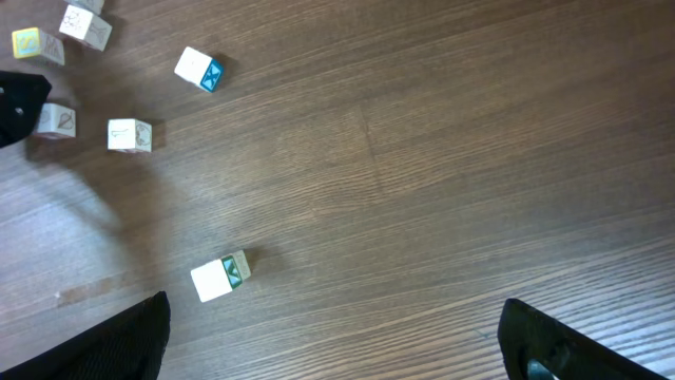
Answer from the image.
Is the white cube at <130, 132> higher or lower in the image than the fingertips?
In the image, the white cube at <130, 132> appears higher than the fingertips.

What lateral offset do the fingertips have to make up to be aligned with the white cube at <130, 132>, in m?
0.210 meters left, roughly.

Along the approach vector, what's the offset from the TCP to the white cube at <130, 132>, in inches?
Looks like 10.5 inches.

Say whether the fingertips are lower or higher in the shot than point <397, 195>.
The fingertips are lower in the shot.

